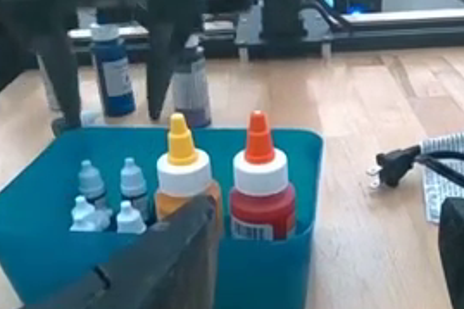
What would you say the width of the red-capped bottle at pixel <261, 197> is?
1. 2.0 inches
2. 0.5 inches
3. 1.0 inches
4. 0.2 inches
3. 1.0 inches
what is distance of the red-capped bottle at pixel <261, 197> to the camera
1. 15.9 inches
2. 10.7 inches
2. 10.7 inches
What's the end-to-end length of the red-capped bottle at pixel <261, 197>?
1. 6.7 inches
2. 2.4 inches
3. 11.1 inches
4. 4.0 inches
2. 2.4 inches
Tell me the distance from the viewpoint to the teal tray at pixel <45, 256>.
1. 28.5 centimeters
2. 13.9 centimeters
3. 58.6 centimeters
1. 28.5 centimeters
